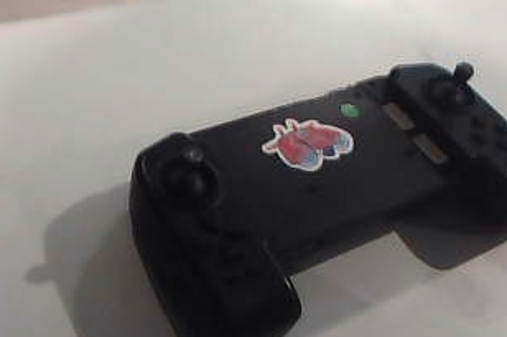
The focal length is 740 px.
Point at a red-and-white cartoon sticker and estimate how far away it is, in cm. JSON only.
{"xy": [303, 145], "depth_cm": 38.4}
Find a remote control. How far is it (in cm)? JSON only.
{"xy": [234, 199], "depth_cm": 33.9}
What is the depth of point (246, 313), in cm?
30.0
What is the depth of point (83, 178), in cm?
38.1
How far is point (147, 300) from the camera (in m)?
0.341
